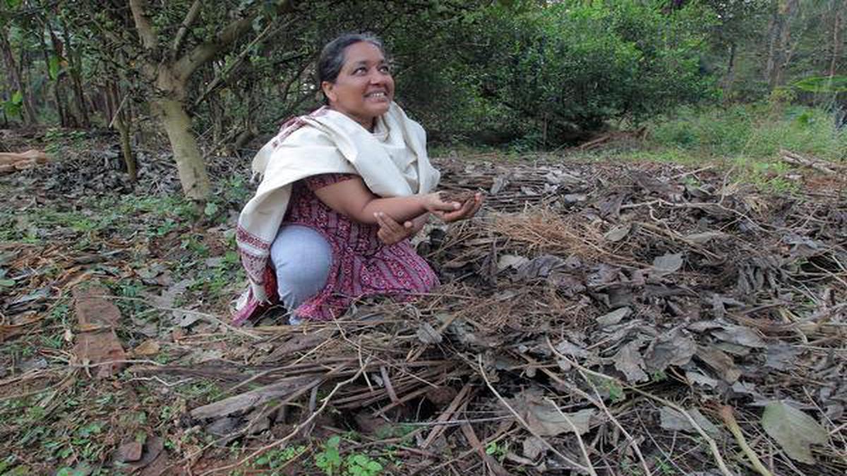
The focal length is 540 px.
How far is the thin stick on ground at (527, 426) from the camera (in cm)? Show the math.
Edges: (479, 371), (596, 474)
Real size ≈ 40.1 cm
Apparent size = √((596 − 479)² + (474 − 371)²) = 156 px
Distance from the camera = focal length × real size ÷ apparent size = 540 × 40.1 ÷ 156 = 138.8 cm
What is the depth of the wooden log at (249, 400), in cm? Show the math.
Edges: (193, 419), (321, 376)
Real size ≈ 38.3 cm
Apparent size = √((321 − 193)² + (419 − 376)²) = 135 px
Distance from the camera = focal length × real size ÷ apparent size = 540 × 38.3 ÷ 135 = 153.2 cm
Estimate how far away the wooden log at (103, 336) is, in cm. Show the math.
Edges: (99, 285), (100, 377)
Real size ≈ 33.8 cm
Apparent size = √((100 − 99)² + (377 − 285)²) = 92 px
Distance from the camera = focal length × real size ÷ apparent size = 540 × 33.8 ÷ 92 = 198.4 cm
